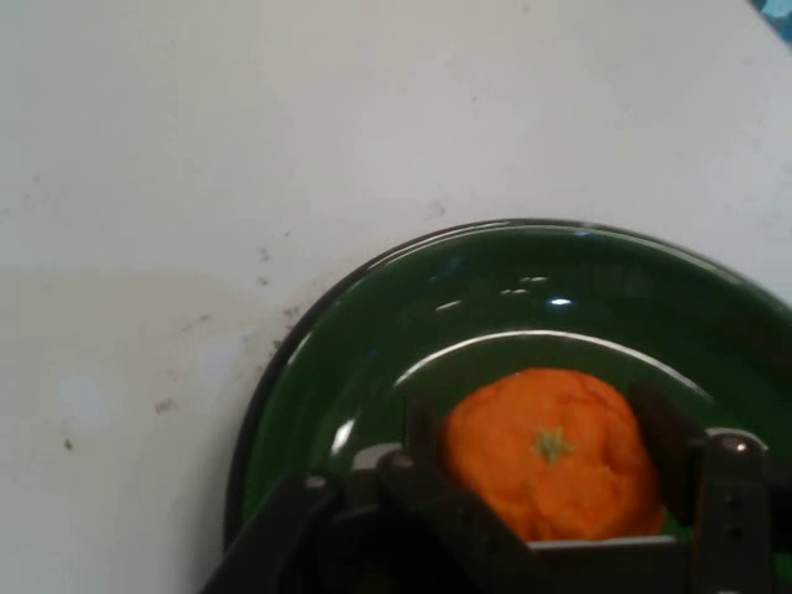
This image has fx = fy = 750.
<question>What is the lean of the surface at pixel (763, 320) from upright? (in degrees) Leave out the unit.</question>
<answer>44</answer>
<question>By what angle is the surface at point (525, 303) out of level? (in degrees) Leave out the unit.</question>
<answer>37</answer>
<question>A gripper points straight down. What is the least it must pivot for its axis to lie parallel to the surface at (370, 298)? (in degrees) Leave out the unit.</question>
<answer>38</answer>
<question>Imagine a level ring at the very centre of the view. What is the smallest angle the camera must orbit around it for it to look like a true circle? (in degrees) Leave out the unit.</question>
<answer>39</answer>
